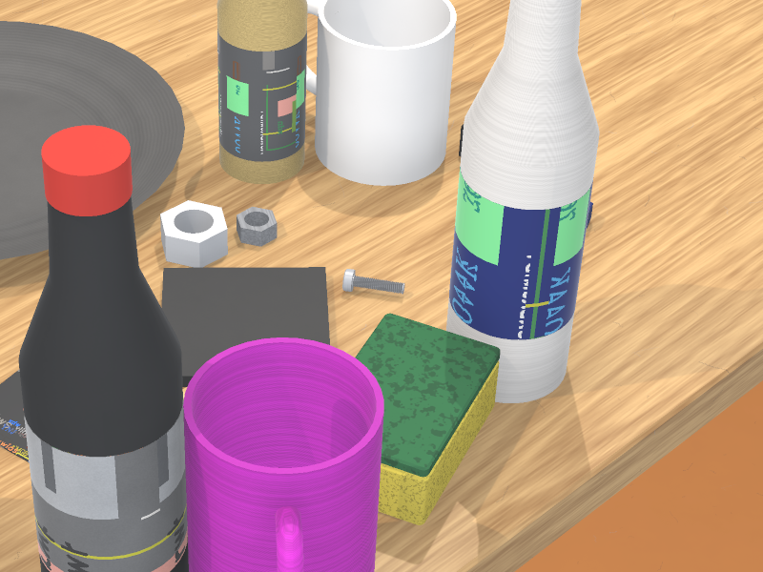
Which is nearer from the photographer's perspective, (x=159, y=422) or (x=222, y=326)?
(x=159, y=422)

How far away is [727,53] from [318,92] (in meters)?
0.280

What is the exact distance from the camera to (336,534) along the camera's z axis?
706 millimetres

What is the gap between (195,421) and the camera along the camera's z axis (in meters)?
0.722

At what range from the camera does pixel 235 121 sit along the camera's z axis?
989mm

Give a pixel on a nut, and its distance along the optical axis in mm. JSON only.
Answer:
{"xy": [194, 234], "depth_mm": 945}

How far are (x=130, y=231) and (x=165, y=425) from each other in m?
0.083

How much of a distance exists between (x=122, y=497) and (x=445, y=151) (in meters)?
0.399

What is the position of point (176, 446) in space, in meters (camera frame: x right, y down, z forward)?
(-0.078, 0.061, 0.704)

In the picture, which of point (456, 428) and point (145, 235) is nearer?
point (456, 428)

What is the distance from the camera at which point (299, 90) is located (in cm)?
98.5

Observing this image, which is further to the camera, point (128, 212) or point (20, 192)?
point (20, 192)

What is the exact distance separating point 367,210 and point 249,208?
0.215 feet

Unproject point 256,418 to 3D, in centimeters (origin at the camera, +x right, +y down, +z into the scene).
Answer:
(-5.1, 5.4, 75.7)

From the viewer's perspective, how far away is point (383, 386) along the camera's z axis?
83.2cm

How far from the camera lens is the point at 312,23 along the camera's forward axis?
1.143 meters

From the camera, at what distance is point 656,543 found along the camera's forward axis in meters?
1.926

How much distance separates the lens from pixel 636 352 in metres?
0.914
